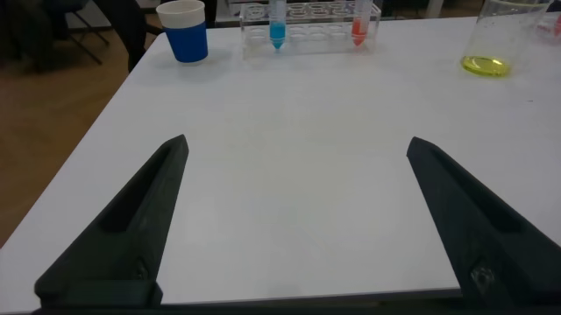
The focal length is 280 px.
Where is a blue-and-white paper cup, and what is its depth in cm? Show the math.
Pixel: (191, 46)
Opposite edges: (166, 33), (205, 30)
Span in the image = √((205 - 166)² + (33 - 30)²) = 39 px
Actual span ≈ 6.4 cm
Distance = focal length × actual span / span in the image = 280 × 6.4 / 39 = 45.9 cm
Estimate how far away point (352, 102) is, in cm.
40.2
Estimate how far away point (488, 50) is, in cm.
41.6
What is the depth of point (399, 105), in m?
0.39
